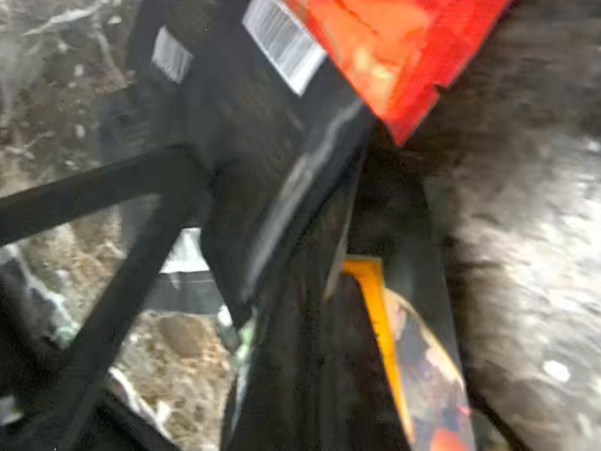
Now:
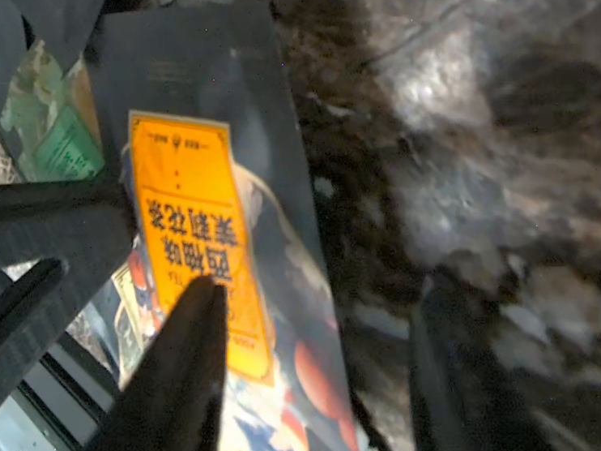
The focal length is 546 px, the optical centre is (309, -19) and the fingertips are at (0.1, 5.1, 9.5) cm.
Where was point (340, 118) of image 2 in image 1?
[565, 308]
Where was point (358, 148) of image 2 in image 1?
[585, 334]
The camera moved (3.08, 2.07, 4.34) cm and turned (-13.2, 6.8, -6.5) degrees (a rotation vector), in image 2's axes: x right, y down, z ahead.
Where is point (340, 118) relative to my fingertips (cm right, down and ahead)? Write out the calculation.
Same point in image 1: (565, 308)
Lens distortion: small
Without the rotation = (565, 308) rotated by (13.2, -6.8, 6.5) degrees = (442, 165)
Shift in x = 442 - 340 = 102 px
Pixels from centre = 442 - 309 = 133 px
Depth = (focal length * move right - pixels from centre * move ahead) / shift = (546 * 3.08 - 133 * 4.34) / 102 = (1681.68 - 577.22) / 102 = 1104.46 / 102 = 10.8 cm
Right of the camera ≈ 0.6 cm
Down from the camera ≈ 2.5 cm
From the fingertips = (right, down, depth) - fingertips = (0.6, 2.5, 10.8) - (0.1, 5.1, 9.5) = (0.5, -2.6, 1.3) cm
Between the fingers? no
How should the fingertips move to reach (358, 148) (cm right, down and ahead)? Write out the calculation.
Same point in image 1: (585, 334)
Lens distortion: small
Without the rotation = (585, 334) rotated by (13.2, -6.8, 6.5) degrees = (455, 186)
Shift in x = 455 - 358 = 97 px
Pixels from centre = 455 - 309 = 146 px
Depth = (focal length * move right - pixels from centre * move ahead) / shift = (546 * 3.08 - 146 * 4.34) / 97 = (1681.68 - 633.64) / 97 = 1048.04 / 97 = 10.8 cm
Right of the camera ≈ 1.0 cm
Down from the camera ≈ 3.1 cm
From the fingertips = (right, down, depth) - fingertips = (1.0, 3.1, 10.8) - (0.1, 5.1, 9.5) = (0.9, -2.0, 1.3) cm
Between the fingers? no
